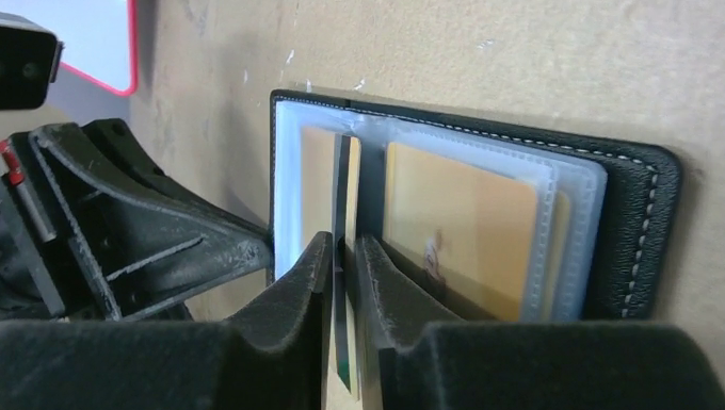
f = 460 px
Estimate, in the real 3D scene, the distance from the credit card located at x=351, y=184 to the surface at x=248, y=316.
0.076 m
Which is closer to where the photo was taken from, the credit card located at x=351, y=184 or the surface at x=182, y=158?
the credit card located at x=351, y=184
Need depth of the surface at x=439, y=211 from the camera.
0.124 m
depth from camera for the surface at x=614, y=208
0.089 m
